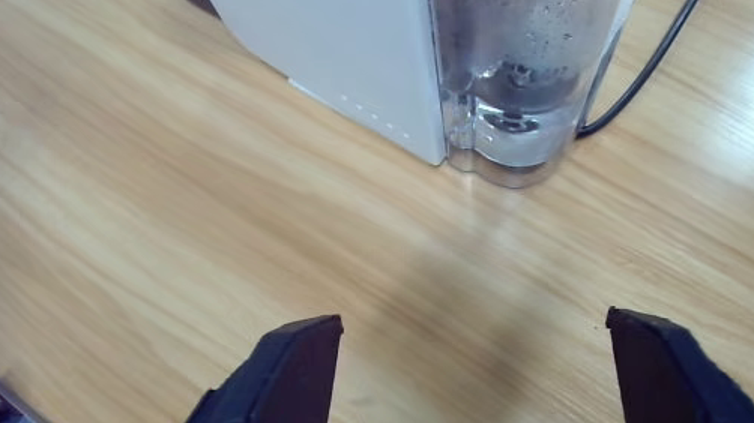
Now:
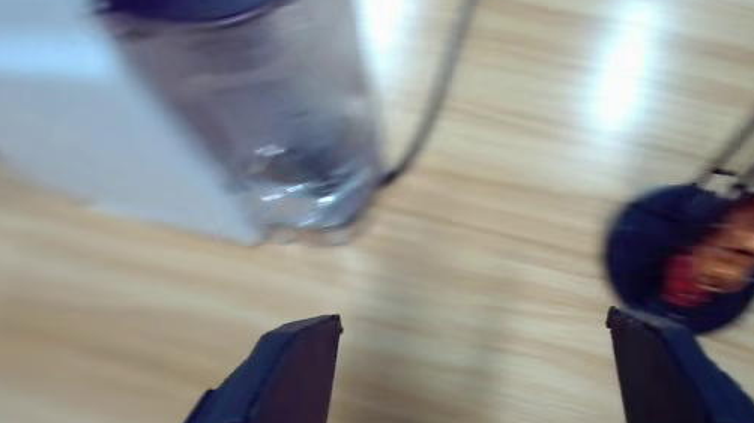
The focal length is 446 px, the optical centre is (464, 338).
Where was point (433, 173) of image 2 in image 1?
[631, 138]
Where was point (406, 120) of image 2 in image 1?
[619, 76]
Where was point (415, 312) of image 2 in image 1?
[573, 280]
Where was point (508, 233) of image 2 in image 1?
[694, 225]
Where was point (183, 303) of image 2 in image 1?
[350, 204]
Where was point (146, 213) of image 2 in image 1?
[337, 103]
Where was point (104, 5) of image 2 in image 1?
out of view
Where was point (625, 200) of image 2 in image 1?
out of view
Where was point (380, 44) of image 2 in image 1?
out of view
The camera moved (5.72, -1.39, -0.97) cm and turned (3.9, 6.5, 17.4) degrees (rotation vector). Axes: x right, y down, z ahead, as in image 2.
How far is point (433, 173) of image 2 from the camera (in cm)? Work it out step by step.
In image 1: (631, 138)
Lens distortion: small
With the camera's turn undone = (631, 138) rotated by (-3.9, -6.5, -17.4) degrees = (514, 147)
Shift in x = 514 - 433 = 81 px
Pixels from centre = 514 - 464 = 50 px
Depth = (focal length × move right - pixels from centre × move ahead) / shift = (446 × 5.72 - 50 × (-0.97)) / 81 = (2551.12 - (-48.5)) / 81 = 2599.62 / 81 = 32.1 cm
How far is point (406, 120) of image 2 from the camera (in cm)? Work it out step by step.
In image 1: (619, 76)
Lens distortion: small
With the camera's turn undone = (619, 76) rotated by (-3.9, -6.5, -17.4) degrees = (485, 96)
Shift in x = 485 - 406 = 79 px
Pixels from centre = 485 - 464 = 21 px
Depth = (focal length × move right - pixels from centre × move ahead) / shift = (446 × 5.72 - 21 × (-0.97)) / 79 = (2551.12 - (-20.37)) / 79 = 2571.49 / 79 = 32.6 cm
